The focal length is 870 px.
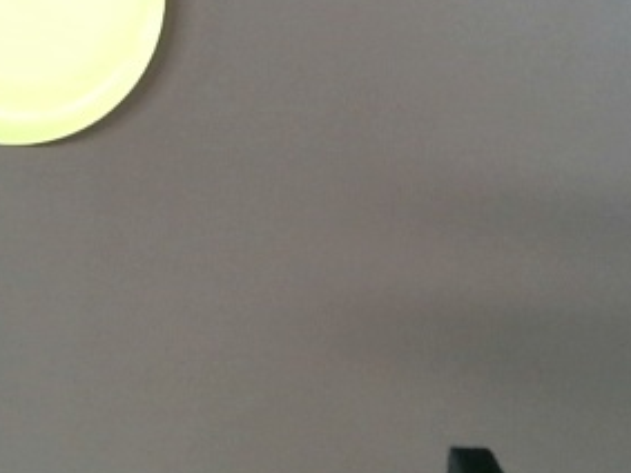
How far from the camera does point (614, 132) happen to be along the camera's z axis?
1.778 feet

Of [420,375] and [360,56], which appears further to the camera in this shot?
[420,375]

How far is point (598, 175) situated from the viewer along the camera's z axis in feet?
1.801

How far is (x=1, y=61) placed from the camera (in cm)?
50.2

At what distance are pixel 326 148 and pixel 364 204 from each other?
43mm

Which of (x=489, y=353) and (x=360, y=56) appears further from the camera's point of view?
(x=489, y=353)

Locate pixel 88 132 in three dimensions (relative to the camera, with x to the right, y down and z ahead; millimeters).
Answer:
(-140, -64, 521)

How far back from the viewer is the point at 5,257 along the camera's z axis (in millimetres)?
540

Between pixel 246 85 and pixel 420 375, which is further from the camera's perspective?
pixel 420 375

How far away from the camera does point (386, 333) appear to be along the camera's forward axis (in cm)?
57.0

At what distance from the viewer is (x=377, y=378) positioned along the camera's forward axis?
1.896ft

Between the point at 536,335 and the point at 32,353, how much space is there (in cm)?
32.7

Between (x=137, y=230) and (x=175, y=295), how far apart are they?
0.159 feet

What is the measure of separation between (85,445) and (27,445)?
3.9 centimetres

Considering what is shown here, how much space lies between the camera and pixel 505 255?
560 millimetres

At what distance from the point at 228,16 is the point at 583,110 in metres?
0.225

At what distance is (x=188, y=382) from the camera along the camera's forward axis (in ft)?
1.875

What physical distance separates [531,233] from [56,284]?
30.3 cm

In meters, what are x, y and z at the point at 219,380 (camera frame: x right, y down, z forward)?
(-0.063, 0.093, 0.572)

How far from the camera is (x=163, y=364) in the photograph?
0.567m

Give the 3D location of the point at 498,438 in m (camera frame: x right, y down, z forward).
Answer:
(0.120, 0.132, 0.596)
